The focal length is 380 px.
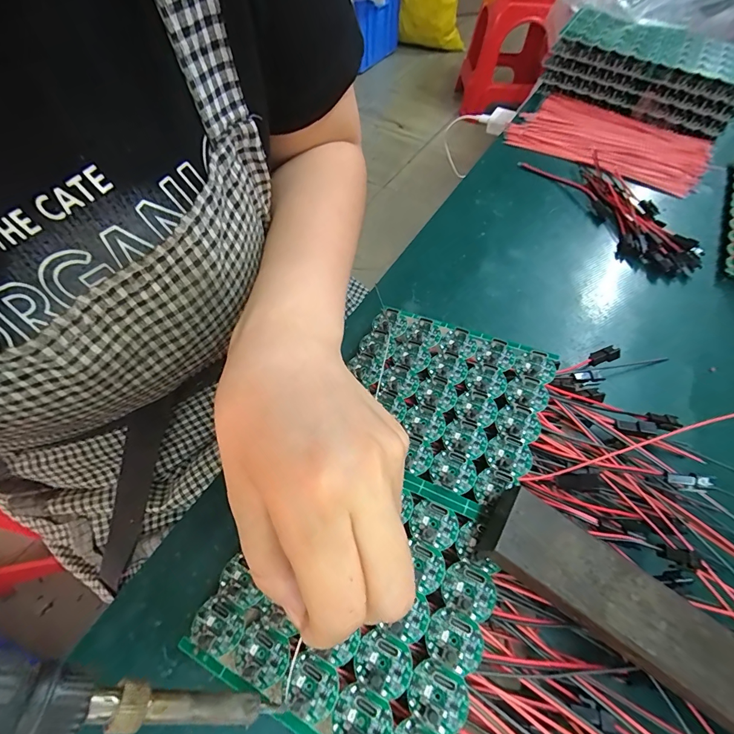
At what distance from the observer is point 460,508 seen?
0.587 ft

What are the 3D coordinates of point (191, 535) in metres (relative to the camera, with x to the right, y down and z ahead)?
(-0.090, 0.086, 0.195)

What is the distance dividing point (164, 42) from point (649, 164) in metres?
0.442

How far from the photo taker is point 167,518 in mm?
311

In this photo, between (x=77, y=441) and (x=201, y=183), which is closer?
(x=201, y=183)

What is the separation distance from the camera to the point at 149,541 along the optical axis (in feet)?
0.991

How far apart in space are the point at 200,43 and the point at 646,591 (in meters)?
0.278

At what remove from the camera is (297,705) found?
14.2 centimetres

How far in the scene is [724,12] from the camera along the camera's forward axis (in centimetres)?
42.3

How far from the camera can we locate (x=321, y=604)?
112mm

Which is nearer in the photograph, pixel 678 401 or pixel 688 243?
pixel 678 401

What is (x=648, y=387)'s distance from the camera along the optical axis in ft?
0.810

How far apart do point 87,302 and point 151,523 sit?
0.234 metres

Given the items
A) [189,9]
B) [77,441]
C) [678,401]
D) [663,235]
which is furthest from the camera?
[663,235]

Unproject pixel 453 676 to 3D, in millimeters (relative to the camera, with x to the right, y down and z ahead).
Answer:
(33, 116, 144)

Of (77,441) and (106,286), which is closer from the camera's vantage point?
(106,286)

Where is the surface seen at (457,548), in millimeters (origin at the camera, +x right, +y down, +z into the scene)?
(40, 80, 169)

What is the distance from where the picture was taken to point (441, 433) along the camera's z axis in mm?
199

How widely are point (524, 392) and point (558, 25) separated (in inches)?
70.63

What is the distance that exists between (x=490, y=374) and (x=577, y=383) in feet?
0.199

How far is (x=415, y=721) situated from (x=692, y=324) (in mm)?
311

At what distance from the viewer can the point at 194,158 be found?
0.163 m

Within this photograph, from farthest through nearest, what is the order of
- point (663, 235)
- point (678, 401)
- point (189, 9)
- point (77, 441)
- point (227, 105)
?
point (663, 235)
point (77, 441)
point (678, 401)
point (227, 105)
point (189, 9)
